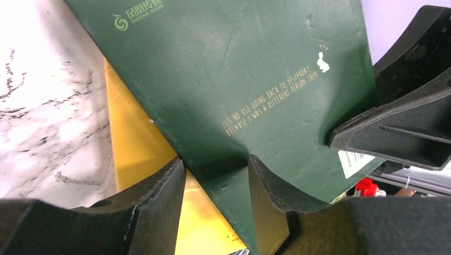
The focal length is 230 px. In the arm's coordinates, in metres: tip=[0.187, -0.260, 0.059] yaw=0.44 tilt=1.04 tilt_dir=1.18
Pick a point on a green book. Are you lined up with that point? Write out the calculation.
Green book: at (244, 71)
Where the gripper would land if lowered vertically: (216, 159)
Offset right in the image ≈ 0.009 m
Offset up in the image ≈ 0.055 m
Image right, in the arm's axes = (cos(yaw), sin(yaw)) = (cos(0.44), sin(0.44)) = (0.905, 0.426)
Image up, in the arm's axes = (-sin(yaw), cos(yaw)) = (-0.426, 0.905)
Move = offset right · image right + offset up · image up = 0.009 · (0.905, 0.426) + 0.055 · (-0.426, 0.905) = (-0.015, 0.054) m
New position = tip + move = (0.187, -0.260) + (-0.015, 0.054) = (0.172, -0.206) m
Length of the move = √((-0.015)² + 0.054²) = 0.056 m
Lined up (within 0.02 m)? 0.056 ≥ 0.02, so no
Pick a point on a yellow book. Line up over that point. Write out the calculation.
Yellow book: at (143, 151)
Where the gripper would land if lowered vertically: (216, 159)
Offset right in the image ≈ -0.038 m
Offset up in the image ≈ 0.011 m
Image right, in the arm's axes = (cos(yaw), sin(yaw)) = (cos(0.44), sin(0.44)) = (0.905, 0.426)
Image up, in the arm's axes = (-sin(yaw), cos(yaw)) = (-0.426, 0.905)
Move = offset right · image right + offset up · image up = -0.038 · (0.905, 0.426) + 0.011 · (-0.426, 0.905) = (-0.039, -0.006) m
New position = tip + move = (0.187, -0.260) + (-0.039, -0.006) = (0.148, -0.266) m
Length of the move = √((-0.039)² + (-0.006)²) = 0.039 m
Lined up to begin with (within 0.02 m)? 0.039 ≥ 0.02, so no
